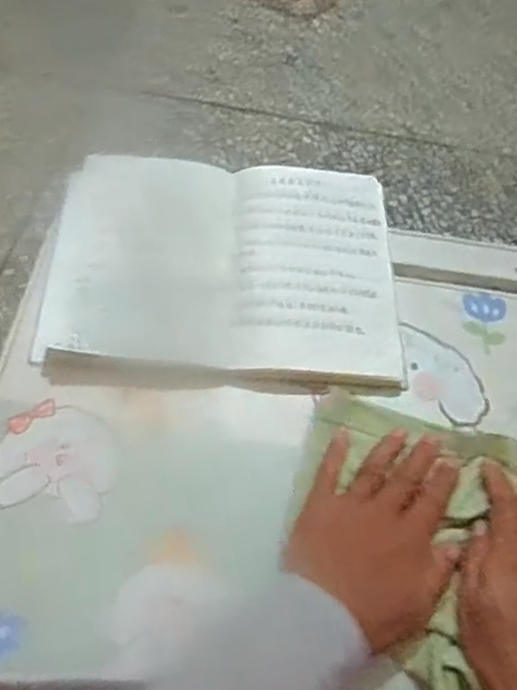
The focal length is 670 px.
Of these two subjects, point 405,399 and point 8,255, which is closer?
point 405,399

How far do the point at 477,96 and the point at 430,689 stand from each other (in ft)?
2.831

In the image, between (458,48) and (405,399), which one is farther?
(458,48)

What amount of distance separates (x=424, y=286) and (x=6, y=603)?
0.396 meters

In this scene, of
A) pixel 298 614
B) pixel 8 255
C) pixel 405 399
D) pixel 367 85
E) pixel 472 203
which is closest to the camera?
pixel 298 614

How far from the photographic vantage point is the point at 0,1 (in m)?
1.046

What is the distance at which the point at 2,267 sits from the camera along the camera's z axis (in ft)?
2.699

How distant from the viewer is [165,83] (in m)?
0.991

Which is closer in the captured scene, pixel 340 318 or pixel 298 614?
pixel 298 614

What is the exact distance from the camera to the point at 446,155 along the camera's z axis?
0.964 metres

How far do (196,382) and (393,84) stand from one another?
72.3cm

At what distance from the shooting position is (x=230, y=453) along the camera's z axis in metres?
0.483

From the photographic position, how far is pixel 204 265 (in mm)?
553

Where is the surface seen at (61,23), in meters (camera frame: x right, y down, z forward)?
(-0.321, -0.526, 1.027)

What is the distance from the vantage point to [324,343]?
1.767 feet

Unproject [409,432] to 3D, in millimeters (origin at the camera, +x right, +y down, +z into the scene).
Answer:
(107, 61, 500)

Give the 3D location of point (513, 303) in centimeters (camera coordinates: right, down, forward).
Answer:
(21.0, -3.7, 57.8)

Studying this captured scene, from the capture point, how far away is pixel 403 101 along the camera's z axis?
1014 mm

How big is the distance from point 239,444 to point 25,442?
0.152 metres

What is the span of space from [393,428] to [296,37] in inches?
31.19

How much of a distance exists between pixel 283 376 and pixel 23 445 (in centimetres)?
19.7

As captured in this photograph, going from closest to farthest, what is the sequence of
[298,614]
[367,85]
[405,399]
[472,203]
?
[298,614], [405,399], [472,203], [367,85]

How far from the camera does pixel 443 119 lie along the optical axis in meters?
0.998
